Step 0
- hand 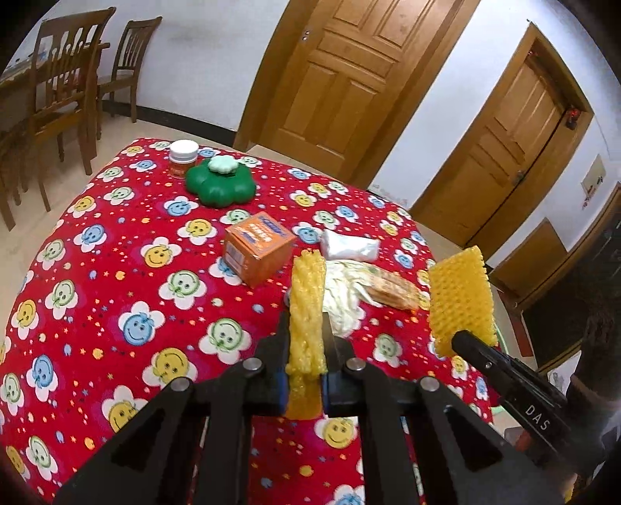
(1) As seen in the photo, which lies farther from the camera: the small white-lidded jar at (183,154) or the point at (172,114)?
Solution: The point at (172,114).
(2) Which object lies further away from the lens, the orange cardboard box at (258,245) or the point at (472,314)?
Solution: The orange cardboard box at (258,245).
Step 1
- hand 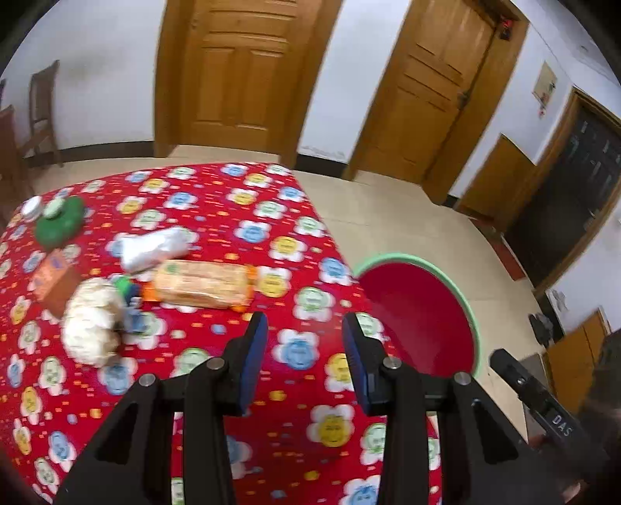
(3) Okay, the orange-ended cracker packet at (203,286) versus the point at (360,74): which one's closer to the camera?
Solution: The orange-ended cracker packet at (203,286).
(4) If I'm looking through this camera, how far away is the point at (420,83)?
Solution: 125.0 cm.
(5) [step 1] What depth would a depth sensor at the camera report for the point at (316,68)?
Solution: 102.1 cm.
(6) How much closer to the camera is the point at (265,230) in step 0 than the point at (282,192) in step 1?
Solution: 13.5 cm.
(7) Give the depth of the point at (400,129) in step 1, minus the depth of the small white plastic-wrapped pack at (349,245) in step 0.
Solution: 128.2 cm.
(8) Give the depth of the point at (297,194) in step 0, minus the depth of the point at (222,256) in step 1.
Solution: 10.9 cm.
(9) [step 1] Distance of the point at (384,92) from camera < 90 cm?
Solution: No.
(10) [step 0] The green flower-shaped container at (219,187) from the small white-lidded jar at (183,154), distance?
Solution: 7.2 cm.
